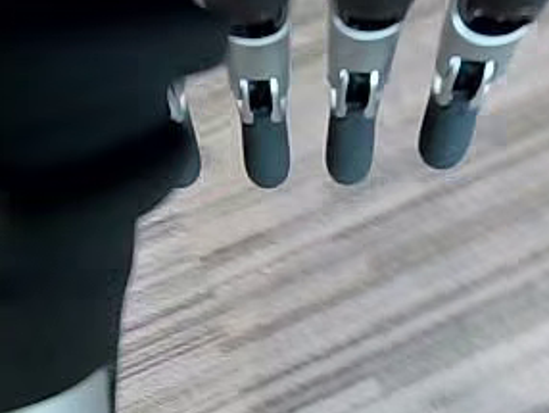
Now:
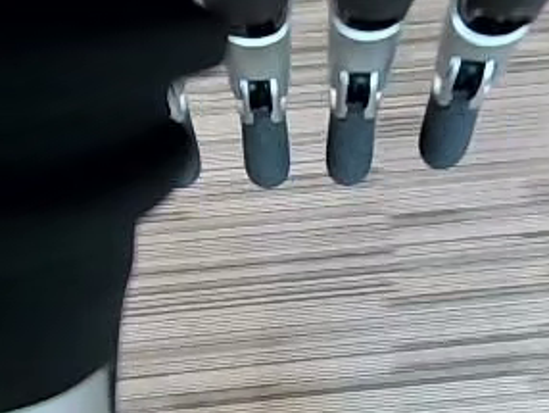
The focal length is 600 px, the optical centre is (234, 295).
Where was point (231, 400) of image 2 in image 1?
out of view
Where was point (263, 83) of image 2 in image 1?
on the gripper
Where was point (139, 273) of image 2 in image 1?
out of view
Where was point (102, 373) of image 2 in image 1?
on the gripper
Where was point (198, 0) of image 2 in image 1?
on the gripper
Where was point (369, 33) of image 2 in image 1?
on the gripper
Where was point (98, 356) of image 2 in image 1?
on the gripper
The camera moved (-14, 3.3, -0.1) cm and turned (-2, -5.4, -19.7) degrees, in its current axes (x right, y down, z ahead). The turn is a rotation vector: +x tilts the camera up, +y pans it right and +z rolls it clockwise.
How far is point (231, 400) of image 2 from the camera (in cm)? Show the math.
In image 1: out of view, so can't triangulate
Depth ≈ 57.1 cm
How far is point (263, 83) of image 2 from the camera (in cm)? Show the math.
In image 1: it moves with the camera, so can't triangulate
Depth ≈ 15.0 cm
